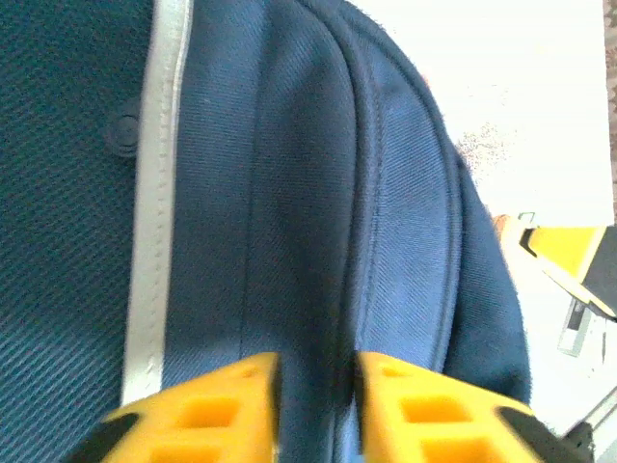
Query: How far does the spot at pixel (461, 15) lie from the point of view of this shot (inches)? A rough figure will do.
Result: Roughly 16 inches.
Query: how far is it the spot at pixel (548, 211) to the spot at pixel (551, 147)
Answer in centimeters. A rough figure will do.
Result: They're about 9 centimeters apart.
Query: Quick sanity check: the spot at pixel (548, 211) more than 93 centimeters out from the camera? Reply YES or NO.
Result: NO
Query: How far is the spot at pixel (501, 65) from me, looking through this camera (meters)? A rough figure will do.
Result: Roughly 0.44 meters.
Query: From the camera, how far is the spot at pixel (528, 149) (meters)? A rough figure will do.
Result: I'd say 0.47 meters.
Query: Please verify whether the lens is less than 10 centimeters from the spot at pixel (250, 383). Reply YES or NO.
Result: YES
